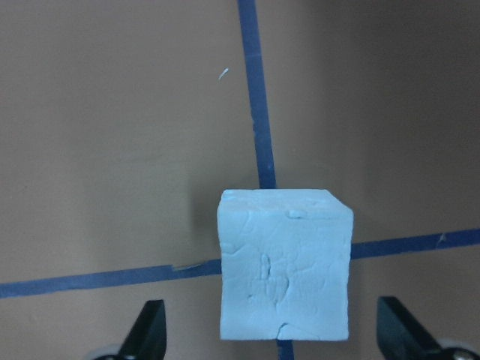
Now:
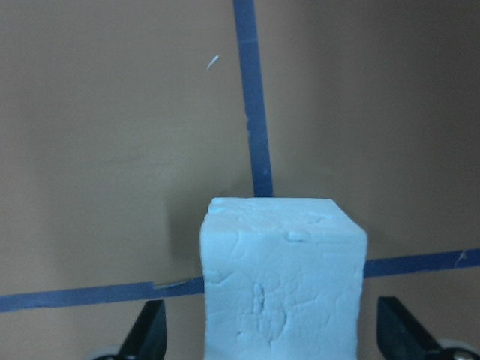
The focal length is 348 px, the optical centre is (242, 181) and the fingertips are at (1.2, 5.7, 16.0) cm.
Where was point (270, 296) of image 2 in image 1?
[275, 264]
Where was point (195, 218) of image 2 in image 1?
[208, 209]
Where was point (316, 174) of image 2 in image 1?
[313, 168]
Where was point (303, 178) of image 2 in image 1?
[302, 171]
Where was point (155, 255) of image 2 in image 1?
[174, 241]
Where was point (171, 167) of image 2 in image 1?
[188, 164]
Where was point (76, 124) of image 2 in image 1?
[106, 128]
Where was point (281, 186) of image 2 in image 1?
[283, 179]
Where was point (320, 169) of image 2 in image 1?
[316, 164]
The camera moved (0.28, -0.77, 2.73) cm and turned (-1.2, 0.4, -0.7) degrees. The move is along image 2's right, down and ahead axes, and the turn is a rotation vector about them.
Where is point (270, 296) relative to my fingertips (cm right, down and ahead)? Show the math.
Same point in image 1: (275, 264)
Lens distortion: small
Corrected for the turn = (275, 264) rotated by (1.2, -0.4, 0.7) degrees = (271, 257)
Shift in y = 257 - 296 = -39 px
Pixels from centre = 257 - 181 = 76 px
Depth = (focal length × move down - pixels from centre × move ahead) / shift = (348 × (-0.77) - 76 × 2.73) / (-39) = (-267.96 - 207.48) / (-39) = -475.44 / (-39) = 12.2 cm
Right of the camera = (x - centre x) × depth / focal length = (270 - 242) × 12.2 / 348 = 1.0 cm
Down from the camera = (y - centre y) × depth / focal length = (296 - 181) × 12.2 / 348 = 4.0 cm
From the fingertips = (right, down, depth) - fingertips = (1.0, 4.0, 12.2) - (1.2, 5.7, 16.0) = (-0.2, -1.7, -3.8) cm
Would closing now pinch that exact spot? no
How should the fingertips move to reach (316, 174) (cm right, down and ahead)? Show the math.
Same point in image 1: (313, 168)
Lens distortion: small
Corrected for the turn = (313, 168) rotated by (1.2, -0.4, 0.7) degrees = (311, 162)
Shift in y = 162 - 174 = -12 px
Pixels from centre = 162 - 181 = -19 px
Depth = (focal length × move down - pixels from centre × move ahead) / shift = (348 × (-0.77) - (-19) × 2.73) / (-12) = (-267.96 - (-51.87)) / (-12) = -216.09 / (-12) = 18.0 cm
Right of the camera = (x - centre x) × depth / focal length = (316 - 242) × 18.0 / 348 = 3.8 cm
Down from the camera = (y - centre y) × depth / focal length = (174 - 181) × 18.0 / 348 = -0.4 cm
From the fingertips = (right, down, depth) - fingertips = (3.8, -0.4, 18.0) - (1.2, 5.7, 16.0) = (2.6, -6.1, 2.0) cm
Would closing now pinch that exact spot? no
